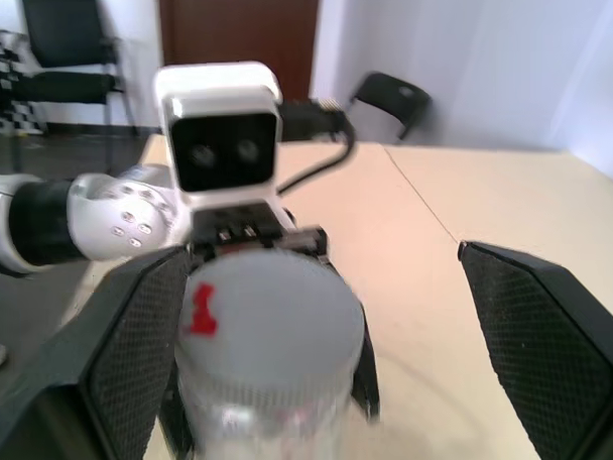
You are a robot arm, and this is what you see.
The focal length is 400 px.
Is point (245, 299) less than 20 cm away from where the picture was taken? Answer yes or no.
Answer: yes
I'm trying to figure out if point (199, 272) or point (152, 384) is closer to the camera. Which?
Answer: point (152, 384)
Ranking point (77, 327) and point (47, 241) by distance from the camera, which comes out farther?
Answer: point (47, 241)
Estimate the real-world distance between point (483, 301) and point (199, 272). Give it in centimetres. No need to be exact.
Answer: 7 cm
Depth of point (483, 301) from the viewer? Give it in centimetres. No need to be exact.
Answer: 9 cm
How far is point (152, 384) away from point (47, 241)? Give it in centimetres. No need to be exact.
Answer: 20 cm
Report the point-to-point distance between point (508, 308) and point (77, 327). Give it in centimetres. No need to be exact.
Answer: 8 cm
